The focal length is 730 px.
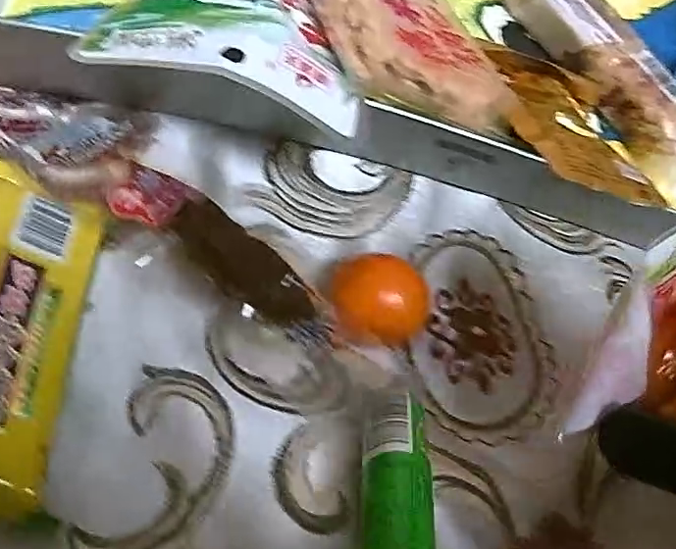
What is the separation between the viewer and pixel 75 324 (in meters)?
0.190

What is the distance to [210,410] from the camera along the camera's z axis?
19.7cm

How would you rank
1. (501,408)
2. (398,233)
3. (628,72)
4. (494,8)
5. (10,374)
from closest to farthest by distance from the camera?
(10,374) → (501,408) → (398,233) → (628,72) → (494,8)

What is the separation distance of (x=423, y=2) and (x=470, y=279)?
0.387ft

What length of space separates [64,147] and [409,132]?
11.8 cm

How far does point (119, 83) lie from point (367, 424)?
14.5 centimetres

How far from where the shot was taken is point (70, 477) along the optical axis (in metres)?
0.170

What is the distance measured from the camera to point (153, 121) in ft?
0.828

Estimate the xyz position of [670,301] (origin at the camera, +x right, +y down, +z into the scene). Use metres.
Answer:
(0.088, 0.004, 0.181)

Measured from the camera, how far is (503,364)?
24.8cm

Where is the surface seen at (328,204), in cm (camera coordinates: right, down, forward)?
(-0.4, -2.6, 26.5)

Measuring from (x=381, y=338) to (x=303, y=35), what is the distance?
0.351 ft

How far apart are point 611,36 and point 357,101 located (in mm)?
168

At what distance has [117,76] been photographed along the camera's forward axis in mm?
238

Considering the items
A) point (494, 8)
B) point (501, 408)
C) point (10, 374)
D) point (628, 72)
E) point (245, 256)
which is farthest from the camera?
point (494, 8)

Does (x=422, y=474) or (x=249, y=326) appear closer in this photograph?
(x=422, y=474)

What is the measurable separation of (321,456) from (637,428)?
0.279ft

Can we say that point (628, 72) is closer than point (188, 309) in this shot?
No

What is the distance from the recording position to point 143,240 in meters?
0.224

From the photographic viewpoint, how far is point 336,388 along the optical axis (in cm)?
21.8

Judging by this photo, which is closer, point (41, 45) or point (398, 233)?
point (41, 45)

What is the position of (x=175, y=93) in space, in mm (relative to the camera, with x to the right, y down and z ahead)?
(-57, -65, 247)

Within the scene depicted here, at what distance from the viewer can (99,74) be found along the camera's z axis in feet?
0.776
